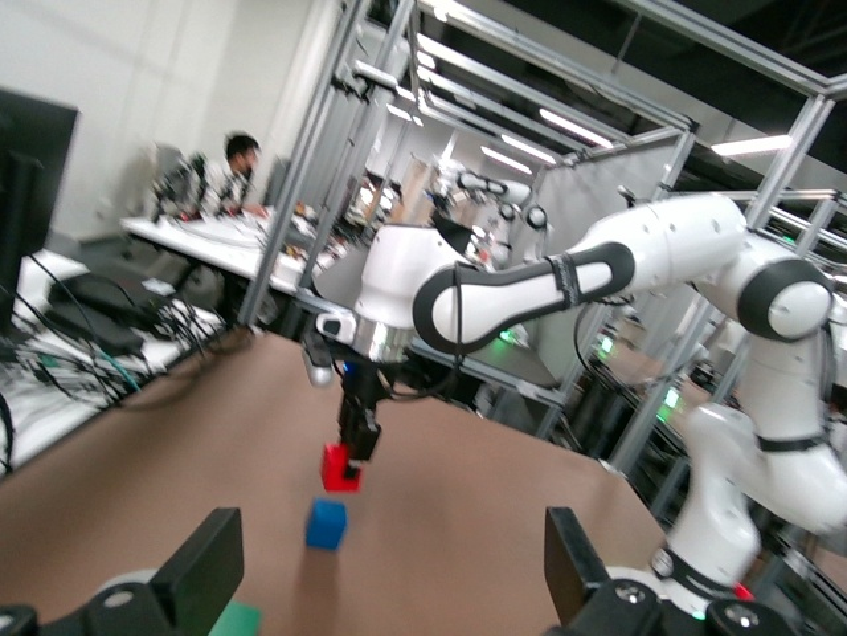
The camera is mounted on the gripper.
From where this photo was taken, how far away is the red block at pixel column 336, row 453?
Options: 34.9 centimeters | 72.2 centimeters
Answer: 72.2 centimeters
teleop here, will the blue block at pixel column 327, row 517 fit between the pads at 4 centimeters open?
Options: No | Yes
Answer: No
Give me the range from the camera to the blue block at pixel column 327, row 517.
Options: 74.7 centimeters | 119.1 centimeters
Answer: 74.7 centimeters
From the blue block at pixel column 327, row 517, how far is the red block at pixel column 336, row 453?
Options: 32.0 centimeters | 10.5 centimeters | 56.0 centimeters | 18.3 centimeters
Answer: 10.5 centimeters
